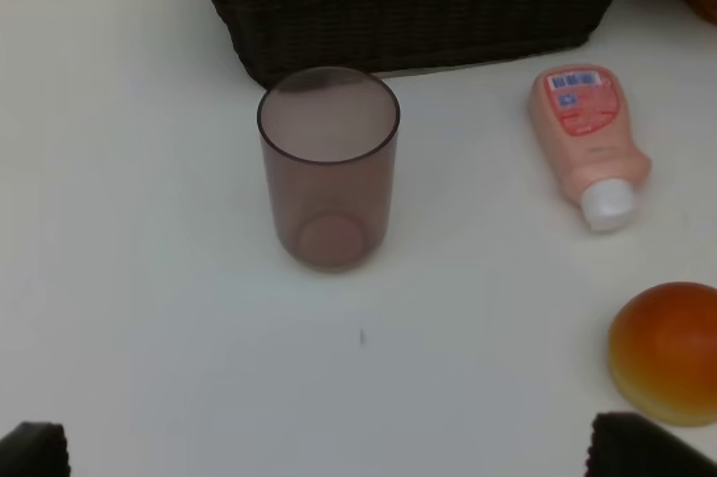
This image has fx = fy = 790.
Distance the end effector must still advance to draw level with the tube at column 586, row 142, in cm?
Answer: ~32.8 cm
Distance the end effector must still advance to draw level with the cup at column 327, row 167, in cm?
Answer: ~24.1 cm
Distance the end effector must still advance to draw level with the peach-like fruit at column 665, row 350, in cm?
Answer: ~20.2 cm
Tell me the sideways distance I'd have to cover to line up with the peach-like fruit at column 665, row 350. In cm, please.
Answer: right 15.5 cm
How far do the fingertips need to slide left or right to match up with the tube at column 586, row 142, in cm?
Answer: right 15.5 cm
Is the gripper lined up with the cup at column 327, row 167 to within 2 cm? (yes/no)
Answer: no
